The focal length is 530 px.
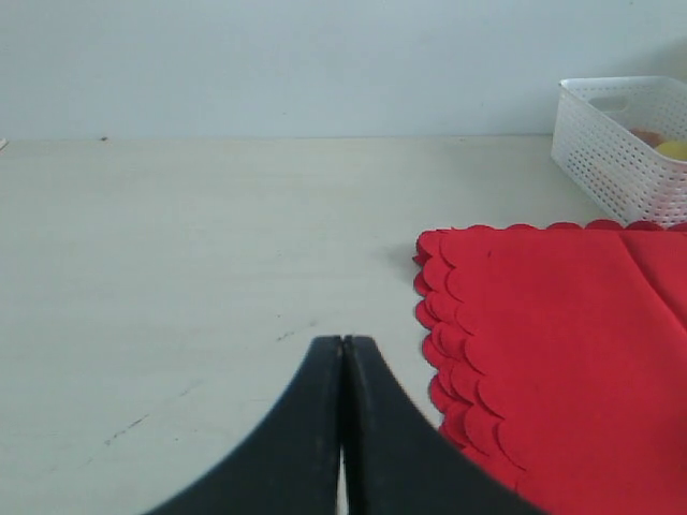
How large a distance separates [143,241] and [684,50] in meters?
0.666

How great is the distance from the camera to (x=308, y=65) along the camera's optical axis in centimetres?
63.1

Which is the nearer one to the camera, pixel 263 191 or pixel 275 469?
pixel 275 469

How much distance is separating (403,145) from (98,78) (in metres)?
0.372

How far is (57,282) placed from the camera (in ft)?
1.449

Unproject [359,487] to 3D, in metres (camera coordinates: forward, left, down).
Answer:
(0.077, -0.003, 0.037)

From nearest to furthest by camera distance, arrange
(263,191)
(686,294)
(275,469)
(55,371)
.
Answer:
1. (275,469)
2. (55,371)
3. (686,294)
4. (263,191)

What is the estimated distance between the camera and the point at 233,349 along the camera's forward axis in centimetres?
38.2

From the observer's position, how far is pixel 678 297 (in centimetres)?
41.0

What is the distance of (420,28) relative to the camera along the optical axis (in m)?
0.615

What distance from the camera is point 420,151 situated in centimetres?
65.4

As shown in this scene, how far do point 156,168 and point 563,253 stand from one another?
44.1 centimetres

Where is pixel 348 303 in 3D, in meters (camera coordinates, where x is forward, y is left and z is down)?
(0.424, -0.005, 0.056)

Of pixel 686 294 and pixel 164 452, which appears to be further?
pixel 686 294

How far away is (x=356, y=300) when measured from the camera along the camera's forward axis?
426 millimetres

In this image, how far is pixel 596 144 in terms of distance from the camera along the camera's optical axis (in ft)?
1.792

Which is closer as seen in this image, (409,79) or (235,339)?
(235,339)

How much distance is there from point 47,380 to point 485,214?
1.330ft

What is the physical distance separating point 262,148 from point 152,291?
277mm

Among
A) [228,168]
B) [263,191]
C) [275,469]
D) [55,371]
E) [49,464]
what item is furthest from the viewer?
[228,168]

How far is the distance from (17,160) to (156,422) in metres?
0.437

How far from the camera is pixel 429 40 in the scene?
24.54 inches

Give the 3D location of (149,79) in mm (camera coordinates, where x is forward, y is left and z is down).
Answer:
(629, 227, -182)
